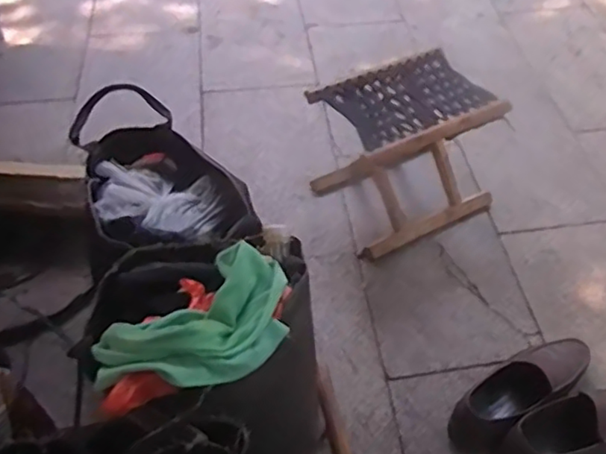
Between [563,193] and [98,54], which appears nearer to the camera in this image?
[563,193]

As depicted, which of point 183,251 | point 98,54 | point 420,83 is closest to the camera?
point 183,251

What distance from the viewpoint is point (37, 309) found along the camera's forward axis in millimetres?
1131

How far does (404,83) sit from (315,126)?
33.1 centimetres

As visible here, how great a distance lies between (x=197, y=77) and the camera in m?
1.647

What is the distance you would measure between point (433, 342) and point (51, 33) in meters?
1.448

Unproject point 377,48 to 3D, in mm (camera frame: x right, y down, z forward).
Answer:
(204, -477, 1640)

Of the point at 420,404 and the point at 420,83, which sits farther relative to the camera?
the point at 420,83

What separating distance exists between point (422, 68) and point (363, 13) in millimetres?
676

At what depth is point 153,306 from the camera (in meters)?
0.843

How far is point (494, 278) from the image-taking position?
3.638 feet

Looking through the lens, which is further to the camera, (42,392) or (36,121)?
(36,121)

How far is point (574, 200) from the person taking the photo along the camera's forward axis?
4.044ft

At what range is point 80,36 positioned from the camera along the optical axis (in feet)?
6.041

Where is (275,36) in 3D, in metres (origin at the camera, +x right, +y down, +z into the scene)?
(-0.068, -0.531, 1.766)

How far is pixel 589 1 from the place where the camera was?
1.784 meters

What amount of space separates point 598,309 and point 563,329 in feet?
0.269

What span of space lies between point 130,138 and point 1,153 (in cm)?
57.5

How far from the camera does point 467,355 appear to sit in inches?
38.84

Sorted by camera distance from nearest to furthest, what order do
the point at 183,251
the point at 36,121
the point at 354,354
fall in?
the point at 183,251 < the point at 354,354 < the point at 36,121

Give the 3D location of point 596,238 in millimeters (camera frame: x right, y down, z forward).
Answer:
(601, 23, 1161)

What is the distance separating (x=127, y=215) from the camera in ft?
3.267

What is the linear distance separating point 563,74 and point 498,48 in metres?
0.203
